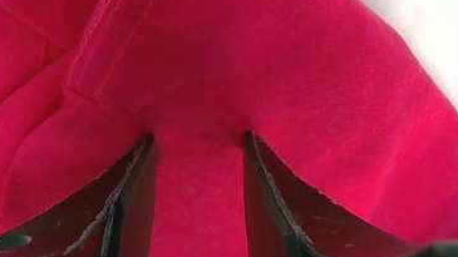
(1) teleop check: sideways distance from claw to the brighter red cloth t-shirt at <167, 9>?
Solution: That's 0.8 centimetres left.
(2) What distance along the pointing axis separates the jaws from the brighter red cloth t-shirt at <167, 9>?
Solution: 3.1 centimetres along the approach axis.
